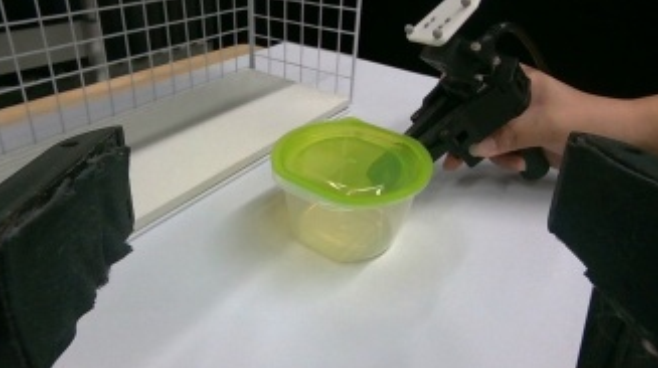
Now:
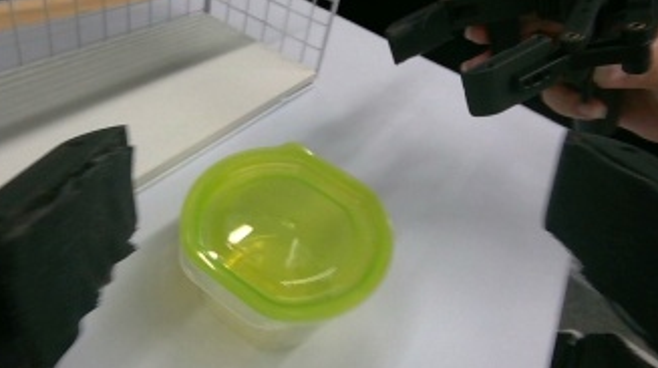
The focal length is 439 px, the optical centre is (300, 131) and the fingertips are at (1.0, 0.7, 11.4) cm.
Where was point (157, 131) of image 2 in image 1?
[222, 148]
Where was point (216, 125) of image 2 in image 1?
[269, 139]
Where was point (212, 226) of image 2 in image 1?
[295, 167]
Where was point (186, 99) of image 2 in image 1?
[242, 125]
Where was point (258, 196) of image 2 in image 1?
[326, 149]
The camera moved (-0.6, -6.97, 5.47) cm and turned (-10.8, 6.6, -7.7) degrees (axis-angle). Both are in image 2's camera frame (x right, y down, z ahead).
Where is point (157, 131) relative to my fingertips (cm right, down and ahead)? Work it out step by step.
Match in image 1: (222, 148)
Lens distortion: small
Corrected for the turn = (222, 148) rotated by (10.8, -6.6, 7.7) degrees = (171, 50)
Parallax in y = 50 - 131 = -81 px
Pixels from centre = 50 - 131 = -81 px
Depth = (focal length × move down - pixels from centre × move ahead) / parallax = (439 × (-6.97) - (-81) × 5.47) / (-81) = (-3059.83 - (-443.07)) / (-81) = -2616.76 / (-81) = 32.3 cm
Right of the camera = (x - centre x) × depth / focal length = (157 - 300) × 32.3 / 439 = -10.5 cm
Down from the camera = (y - centre y) × depth / focal length = (131 - 131) × 32.3 / 439 = 0.0 cm
Offset = (right, down, depth) - fingertips = (-10.5, 0.0, 32.3) - (1.0, 0.7, 11.4) = (-11.5, -0.7, 20.9) cm
Would the fingertips close on that exact spot? no
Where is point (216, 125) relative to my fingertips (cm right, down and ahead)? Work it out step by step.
Match in image 1: (269, 139)
Lens distortion: small
Corrected for the turn = (269, 139) rotated by (10.8, -6.6, 7.7) degrees = (222, 47)
Parallax in y = 47 - 125 = -78 px
Pixels from centre = 47 - 131 = -84 px
Depth = (focal length × move down - pixels from centre × move ahead) / parallax = (439 × (-6.97) - (-84) × 5.47) / (-78) = (-3059.83 - (-459.48)) / (-78) = -2600.35 / (-78) = 33.3 cm
Right of the camera = (x - centre x) × depth / focal length = (216 - 300) × 33.3 / 439 = -6.4 cm
Down from the camera = (y - centre y) × depth / focal length = (125 - 131) × 33.3 / 439 = -0.5 cm
Offset = (right, down, depth) - fingertips = (-6.4, -0.5, 33.3) - (1.0, 0.7, 11.4) = (-7.4, -1.2, 21.9) cm
Would the fingertips close on that exact spot? no
